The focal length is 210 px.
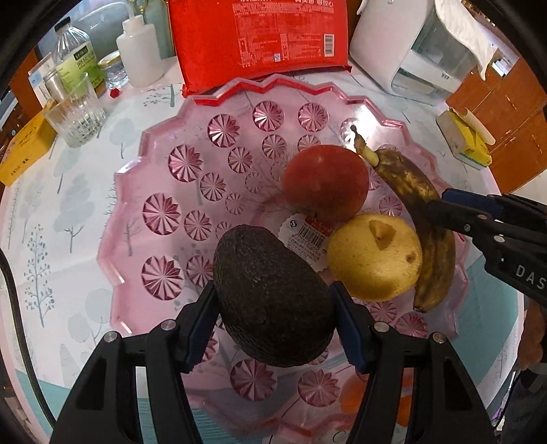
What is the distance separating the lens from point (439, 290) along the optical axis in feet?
0.355

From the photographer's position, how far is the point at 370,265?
0.393ft

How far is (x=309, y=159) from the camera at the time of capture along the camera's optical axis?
0.136 m

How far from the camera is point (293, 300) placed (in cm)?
8.4

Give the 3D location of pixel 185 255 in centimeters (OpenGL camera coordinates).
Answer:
(-6.0, -1.7, -13.6)

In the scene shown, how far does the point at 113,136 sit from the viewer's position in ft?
0.638

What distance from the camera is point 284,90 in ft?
0.524

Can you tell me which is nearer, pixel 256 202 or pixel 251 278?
pixel 251 278

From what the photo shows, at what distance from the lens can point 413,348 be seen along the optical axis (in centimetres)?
6.1

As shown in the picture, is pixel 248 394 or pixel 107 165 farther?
pixel 107 165

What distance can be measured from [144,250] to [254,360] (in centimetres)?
9.8

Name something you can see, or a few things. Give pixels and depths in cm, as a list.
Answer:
- red apple [325, 183]: 13.4 cm
- yellow pear-like fruit [374, 256]: 12.0 cm
- dark avocado [274, 297]: 8.4 cm
- pink fruit bowl [161, 191]: 12.9 cm

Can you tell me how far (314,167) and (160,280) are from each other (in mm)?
123

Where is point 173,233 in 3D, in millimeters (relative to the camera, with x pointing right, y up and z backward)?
(-68, -2, -133)

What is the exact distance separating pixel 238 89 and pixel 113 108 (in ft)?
0.771

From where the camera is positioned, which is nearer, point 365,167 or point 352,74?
point 365,167

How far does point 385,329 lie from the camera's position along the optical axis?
69 millimetres

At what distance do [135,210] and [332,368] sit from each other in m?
0.168
